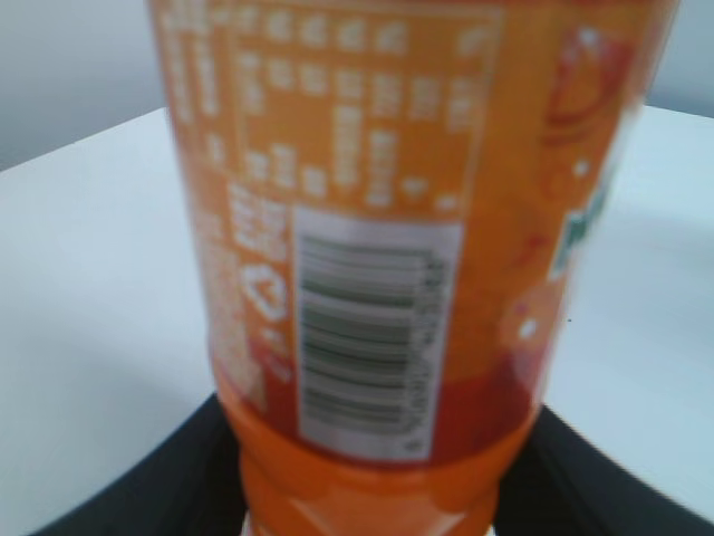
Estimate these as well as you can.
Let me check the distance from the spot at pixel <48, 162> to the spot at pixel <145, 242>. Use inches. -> My estimate is 5.0 inches.
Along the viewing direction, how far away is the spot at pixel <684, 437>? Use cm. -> The depth is 21.4 centimetres.
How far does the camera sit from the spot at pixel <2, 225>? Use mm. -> Estimated at 319 millimetres.
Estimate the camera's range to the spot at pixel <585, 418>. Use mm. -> Maybe 220 millimetres.
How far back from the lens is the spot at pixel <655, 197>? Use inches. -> I'd say 14.2 inches.
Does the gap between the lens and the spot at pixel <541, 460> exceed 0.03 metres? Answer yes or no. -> yes
